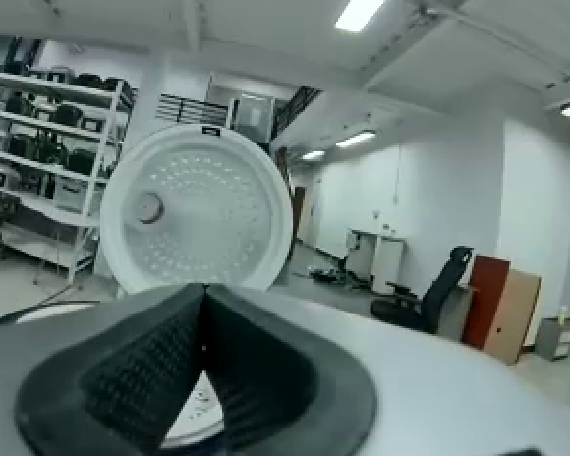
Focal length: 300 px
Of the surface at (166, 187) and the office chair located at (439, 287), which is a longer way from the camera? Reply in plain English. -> The office chair located at (439, 287), by depth.
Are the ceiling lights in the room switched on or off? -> Switched on
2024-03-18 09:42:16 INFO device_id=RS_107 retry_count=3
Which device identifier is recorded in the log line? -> The recorded device identifier is RS_107.
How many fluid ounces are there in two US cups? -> There are 16 US fluid ounces in two US cups.
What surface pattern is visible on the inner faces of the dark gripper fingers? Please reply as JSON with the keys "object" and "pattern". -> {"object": "gripper fingers", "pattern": "rows of small raised bumps"}
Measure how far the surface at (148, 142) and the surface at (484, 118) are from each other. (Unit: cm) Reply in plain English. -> Roughly 365 centimetres in a straight line.
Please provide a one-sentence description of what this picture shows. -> The picture shows a wide-angle view of an indoor workspace, with dark gripper fingers in the foreground, a large round white object in front of them, and shelving, a chair and boards in the background.
